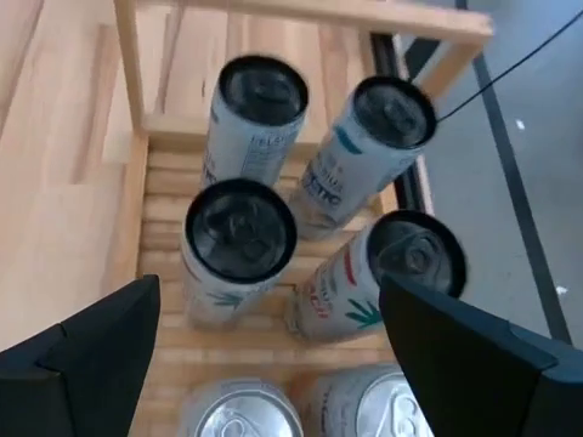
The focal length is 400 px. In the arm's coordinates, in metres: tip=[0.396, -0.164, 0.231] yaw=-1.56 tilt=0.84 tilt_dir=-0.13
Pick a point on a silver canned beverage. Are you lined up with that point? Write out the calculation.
Silver canned beverage: pixel (238, 407)
Where the gripper would land if lowered vertically: (205, 374)
Gap right in the image ~ 0.008 m
Gap up in the image ~ -0.027 m
Image right, in the arm's axes = (cos(yaw), sin(yaw)) = (cos(-1.56), sin(-1.56)) = (0.011, -1.000)
Image up, in the arm's axes = (-sin(yaw), cos(yaw)) = (1.000, 0.011)
Move = gap right * image right + gap up * image up = 0.008 * (0.011, -1.000) + (-0.027) * (1.000, 0.011) = (-0.027, -0.008) m
Target = tip + move = (0.396, -0.164) + (-0.027, -0.008) = (0.369, -0.172) m
Distance to move = sqrt((-0.027)**2 + (-0.008)**2) = 0.028 m
Lined up (within 0.02 m)? 0.028 >= 0.02, so no
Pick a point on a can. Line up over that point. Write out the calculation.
Can: pixel (260, 92)
Where the gripper would land if lowered vertically: (205, 374)
Gap right in the image ~ 0.012 m
Gap up in the image ~ 0.138 m
Image right, in the arm's axes = (cos(yaw), sin(yaw)) = (cos(-1.56), sin(-1.56)) = (0.011, -1.000)
Image up, in the arm's axes = (-sin(yaw), cos(yaw)) = (1.000, 0.011)
Move = gap right * image right + gap up * image up = 0.012 * (0.011, -1.000) + 0.138 * (1.000, 0.011) = (0.138, -0.010) m
Target = tip + move = (0.396, -0.164) + (0.138, -0.010) = (0.534, -0.174) m
Distance to move = sqrt(0.138**2 + (-0.010)**2) = 0.138 m
Lined up already (within 0.02 m)? 0.138 >= 0.02, so no
